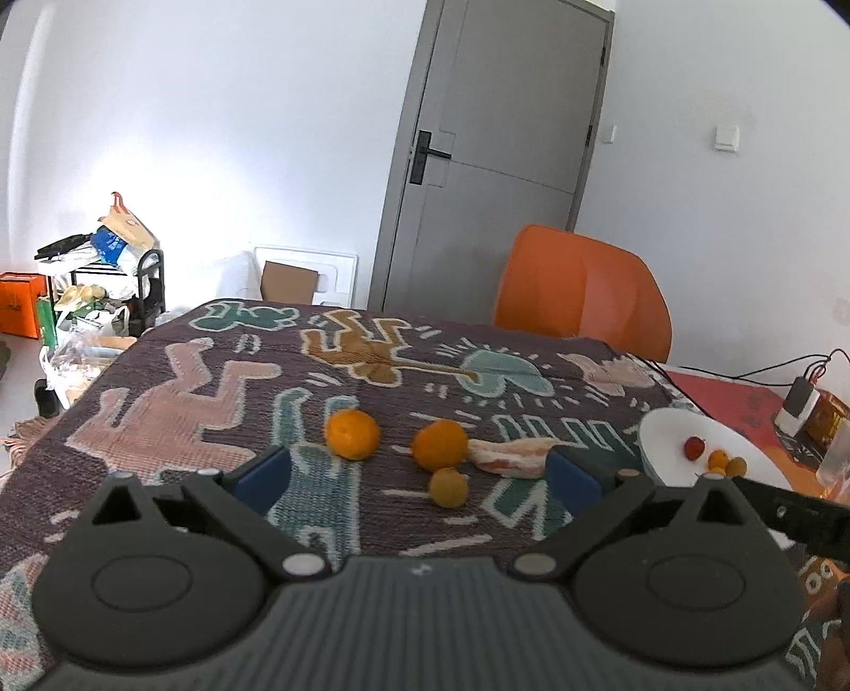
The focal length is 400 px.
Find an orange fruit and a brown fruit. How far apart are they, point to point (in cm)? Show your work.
Orange fruit: pixel (352, 432), depth ≈ 26.1 cm
Brown fruit: pixel (447, 488), depth ≈ 24.1 cm
Gap in the image plane ≈ 7.0 cm
Depth gap = 26.1 - 24.1 = 2.0 cm
Total distance = √(gap in the image plane² + depth gap²) = √(7.0² + 2.0²) = 7.3 cm
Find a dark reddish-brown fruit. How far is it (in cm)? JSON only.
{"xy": [695, 445], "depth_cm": 32.7}
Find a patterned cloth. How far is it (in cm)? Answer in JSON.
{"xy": [231, 380], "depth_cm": 32.7}
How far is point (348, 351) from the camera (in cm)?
41.2
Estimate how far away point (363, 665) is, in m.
0.04
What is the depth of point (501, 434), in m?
0.33
